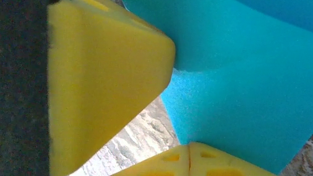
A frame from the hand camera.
Is the paper @ (x=267, y=58) right of the gripper or left of it? Tell me briefly. Answer: Right, that's it.
Find how much the paper @ (x=267, y=58) is above or below the end effector axis, per the wrist camera. Tell me briefly. Answer: About 4.4 centimeters up.
